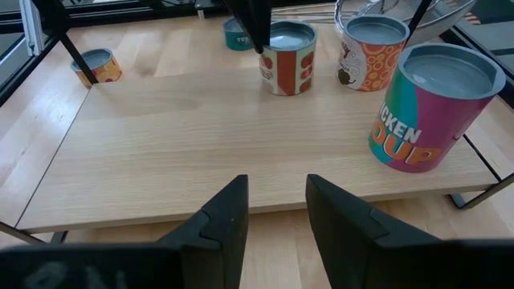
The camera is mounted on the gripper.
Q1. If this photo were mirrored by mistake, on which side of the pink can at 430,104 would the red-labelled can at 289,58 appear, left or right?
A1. Right.

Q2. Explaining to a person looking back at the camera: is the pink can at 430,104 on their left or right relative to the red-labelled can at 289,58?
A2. Left.

